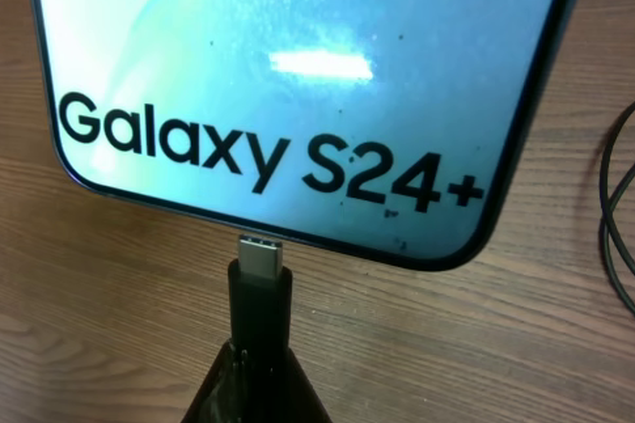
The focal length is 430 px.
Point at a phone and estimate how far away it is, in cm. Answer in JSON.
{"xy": [286, 97], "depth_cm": 5.7}
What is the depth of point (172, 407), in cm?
36.3
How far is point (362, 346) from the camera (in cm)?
32.9
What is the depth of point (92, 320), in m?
0.40
